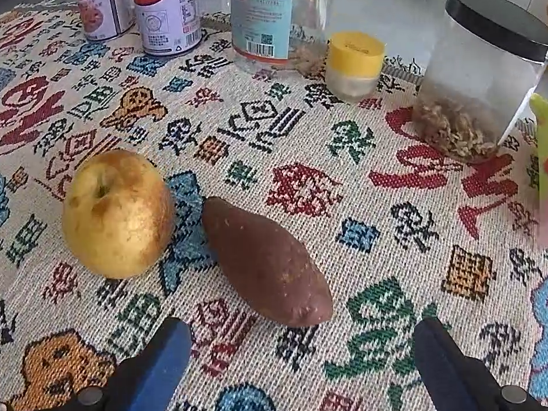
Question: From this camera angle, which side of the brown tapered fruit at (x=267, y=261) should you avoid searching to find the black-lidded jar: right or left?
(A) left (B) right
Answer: A

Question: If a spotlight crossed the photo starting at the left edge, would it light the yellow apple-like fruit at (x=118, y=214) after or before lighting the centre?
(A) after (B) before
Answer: B

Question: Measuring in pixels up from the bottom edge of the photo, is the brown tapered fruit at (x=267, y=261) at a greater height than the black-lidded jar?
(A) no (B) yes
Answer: A

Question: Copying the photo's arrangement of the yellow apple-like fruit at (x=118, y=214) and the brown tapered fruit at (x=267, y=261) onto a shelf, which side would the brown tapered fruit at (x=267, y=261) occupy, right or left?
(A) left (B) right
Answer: B

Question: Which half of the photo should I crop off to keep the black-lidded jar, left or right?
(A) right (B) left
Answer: B

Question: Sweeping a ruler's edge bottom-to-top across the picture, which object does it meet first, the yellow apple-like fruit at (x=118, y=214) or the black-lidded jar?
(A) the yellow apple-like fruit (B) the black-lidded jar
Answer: A

